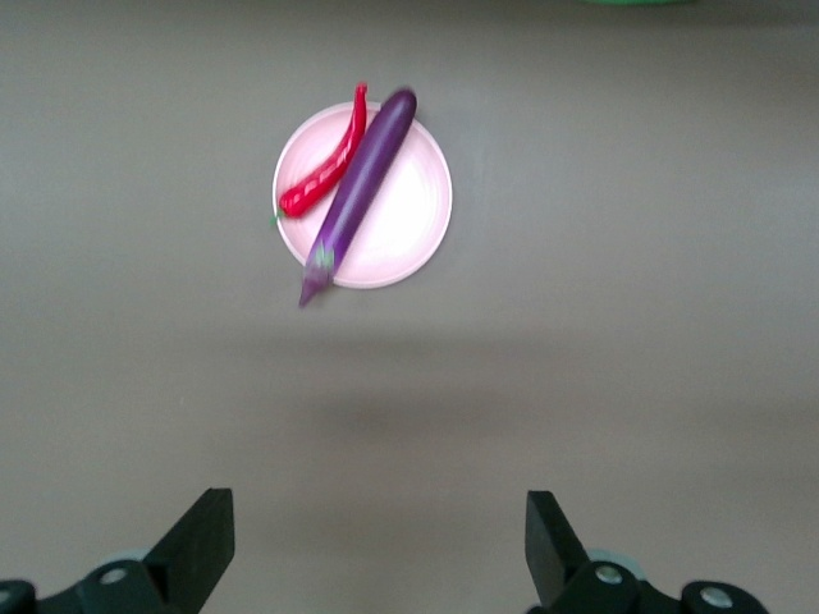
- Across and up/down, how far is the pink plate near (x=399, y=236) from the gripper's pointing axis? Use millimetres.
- Left 6 mm, then up 114 mm.
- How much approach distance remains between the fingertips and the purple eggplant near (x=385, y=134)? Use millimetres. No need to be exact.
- 375 mm.
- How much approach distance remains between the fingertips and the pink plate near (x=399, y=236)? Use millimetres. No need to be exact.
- 416 mm.
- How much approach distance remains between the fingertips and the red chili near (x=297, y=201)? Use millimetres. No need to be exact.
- 393 mm.
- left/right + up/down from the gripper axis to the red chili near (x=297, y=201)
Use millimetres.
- Left 117 mm, then up 150 mm.
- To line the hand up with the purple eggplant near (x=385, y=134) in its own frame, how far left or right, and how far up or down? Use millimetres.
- Left 19 mm, then up 217 mm.
